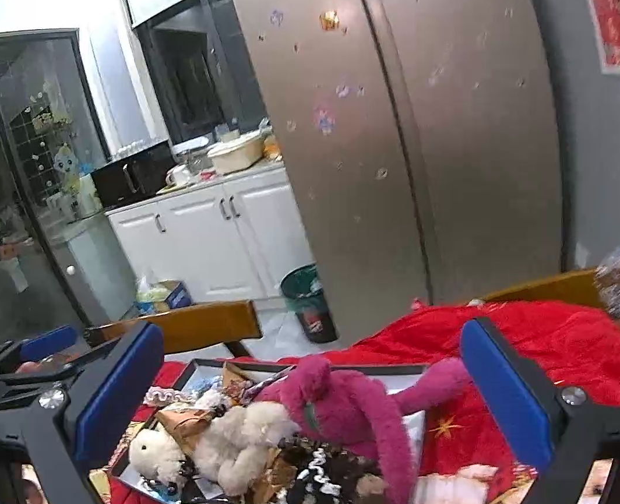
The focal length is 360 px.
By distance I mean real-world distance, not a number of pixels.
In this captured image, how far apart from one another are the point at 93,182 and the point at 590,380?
2.463m

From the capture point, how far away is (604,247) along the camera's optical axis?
31.27 inches

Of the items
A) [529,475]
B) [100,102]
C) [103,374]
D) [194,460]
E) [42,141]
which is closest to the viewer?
[103,374]

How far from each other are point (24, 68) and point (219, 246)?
1661mm

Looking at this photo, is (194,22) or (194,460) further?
(194,22)

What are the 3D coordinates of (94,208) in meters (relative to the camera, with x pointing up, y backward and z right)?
(0.256, -2.075, -1.440)

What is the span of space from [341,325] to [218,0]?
73.32 inches

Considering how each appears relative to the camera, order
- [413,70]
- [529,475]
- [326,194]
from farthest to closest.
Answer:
[326,194] → [413,70] → [529,475]

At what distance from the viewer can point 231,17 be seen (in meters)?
1.681

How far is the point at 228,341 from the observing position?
2.154ft

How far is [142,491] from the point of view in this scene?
27.6 cm

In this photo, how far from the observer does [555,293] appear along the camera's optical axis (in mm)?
433

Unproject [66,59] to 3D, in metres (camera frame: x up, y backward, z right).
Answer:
(1.229, -1.712, -1.641)

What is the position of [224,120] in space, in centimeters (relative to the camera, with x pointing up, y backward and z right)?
(77.8, -200.7, -51.7)

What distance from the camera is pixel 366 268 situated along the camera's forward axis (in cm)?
125.6

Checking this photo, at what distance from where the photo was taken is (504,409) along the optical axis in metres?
0.078

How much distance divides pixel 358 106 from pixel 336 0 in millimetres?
331

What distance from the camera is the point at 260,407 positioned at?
29.6 cm

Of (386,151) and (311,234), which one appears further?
(311,234)

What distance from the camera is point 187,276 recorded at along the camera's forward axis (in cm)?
202.7

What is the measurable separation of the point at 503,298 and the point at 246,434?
381mm

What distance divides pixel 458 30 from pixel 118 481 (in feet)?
3.914

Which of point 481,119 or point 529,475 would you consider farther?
point 481,119
